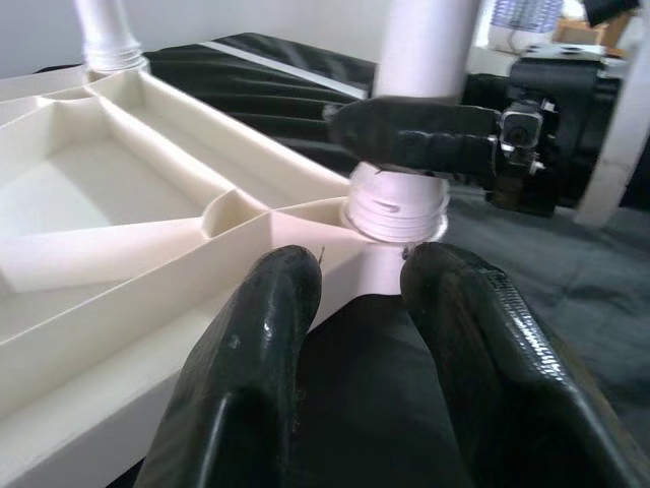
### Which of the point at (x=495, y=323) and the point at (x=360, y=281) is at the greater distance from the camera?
the point at (x=360, y=281)

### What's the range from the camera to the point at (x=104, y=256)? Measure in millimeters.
approximately 197 mm

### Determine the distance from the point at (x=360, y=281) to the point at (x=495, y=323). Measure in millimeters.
approximately 145 mm

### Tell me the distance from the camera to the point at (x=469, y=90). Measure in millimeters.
approximately 163 mm

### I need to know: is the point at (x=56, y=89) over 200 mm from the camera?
yes

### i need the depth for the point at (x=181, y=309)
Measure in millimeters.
approximately 185 mm

